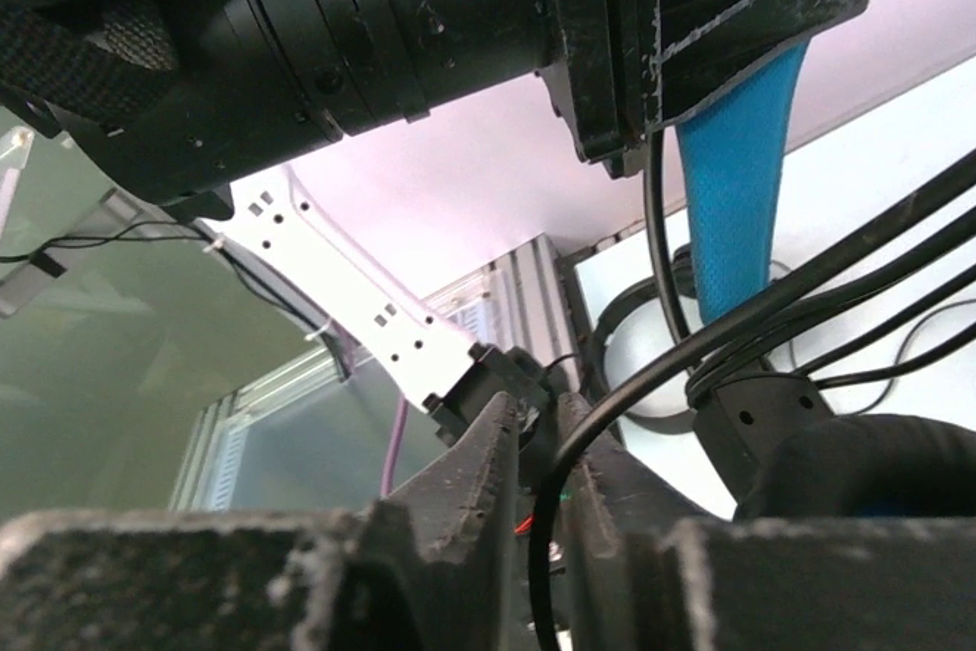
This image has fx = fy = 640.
Q: Suppose the blue-lined headband seen at [733, 168] was the goal and the gripper had been traveling to the right as the camera sees it. Has it overshot or stopped short?
A: Stopped short.
Q: Quick one, camera's view: which side of the ear cups seen at [867, 477] is farther from the gripper, left or right?
A: Right.
Q: With pixel rows counted downward from the top edge, which has the larger row number, the blue-lined headband seen at [733, 168] or the ear cups seen at [867, 477]?
A: The ear cups.
Q: If the camera turned toward the ear cups seen at [867, 477] and badly overshot, from which edge of the view would the ear cups seen at [867, 477] leave, left or right?
A: Left.
